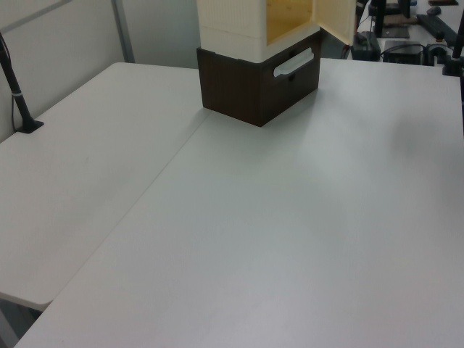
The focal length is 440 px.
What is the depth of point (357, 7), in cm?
119.2
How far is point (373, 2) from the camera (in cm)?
125.9
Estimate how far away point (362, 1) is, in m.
1.156
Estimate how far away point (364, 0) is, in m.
1.153
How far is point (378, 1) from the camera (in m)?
1.249
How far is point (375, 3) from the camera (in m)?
1.256
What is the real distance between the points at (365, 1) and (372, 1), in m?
0.107
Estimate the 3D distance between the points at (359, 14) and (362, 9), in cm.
1.6
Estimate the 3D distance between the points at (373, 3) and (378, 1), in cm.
1.6
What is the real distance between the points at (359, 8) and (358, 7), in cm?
0.5
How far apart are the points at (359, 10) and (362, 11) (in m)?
0.010
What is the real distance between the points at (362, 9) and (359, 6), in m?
0.014
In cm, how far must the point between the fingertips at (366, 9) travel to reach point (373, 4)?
4.4
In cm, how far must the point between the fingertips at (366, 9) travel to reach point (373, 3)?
4.4
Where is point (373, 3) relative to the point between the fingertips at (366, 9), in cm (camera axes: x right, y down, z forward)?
2.6, -2.7, 2.3
